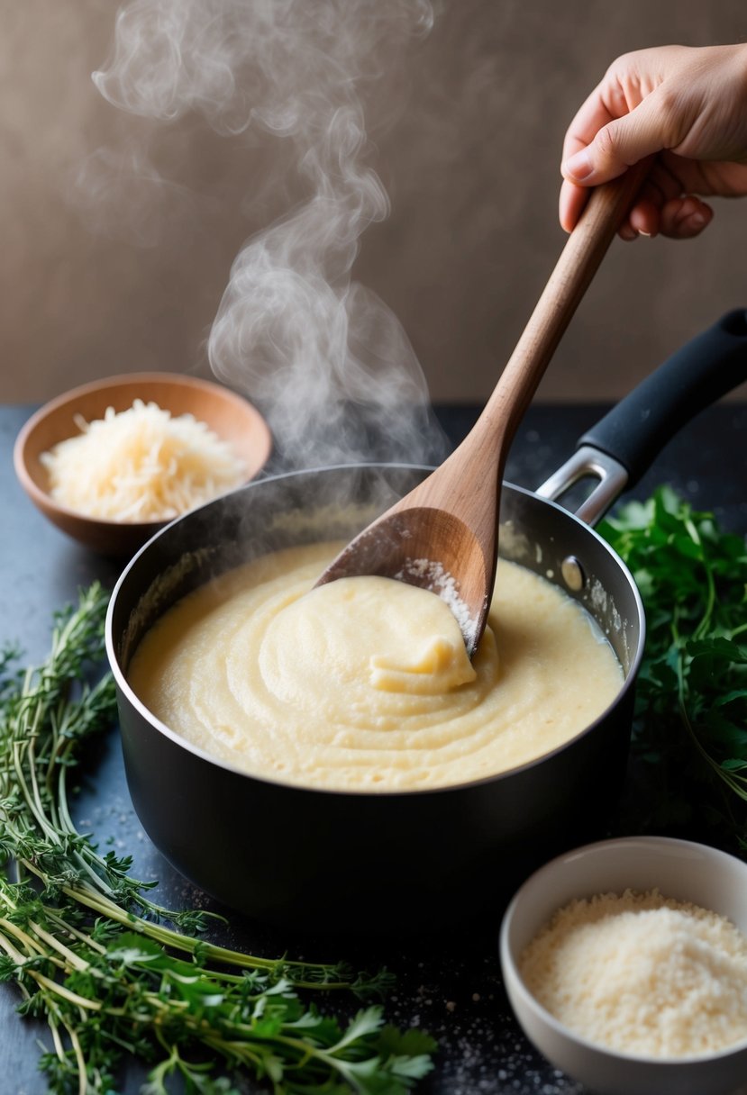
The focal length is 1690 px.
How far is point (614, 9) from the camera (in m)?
0.971
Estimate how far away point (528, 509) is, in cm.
73.3
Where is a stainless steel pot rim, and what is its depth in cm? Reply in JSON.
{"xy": [329, 790], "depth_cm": 56.2}
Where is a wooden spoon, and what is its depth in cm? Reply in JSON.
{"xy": [474, 471], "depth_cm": 68.3}
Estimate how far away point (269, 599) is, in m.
0.727
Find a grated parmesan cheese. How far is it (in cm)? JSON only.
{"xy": [141, 466], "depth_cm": 82.0}
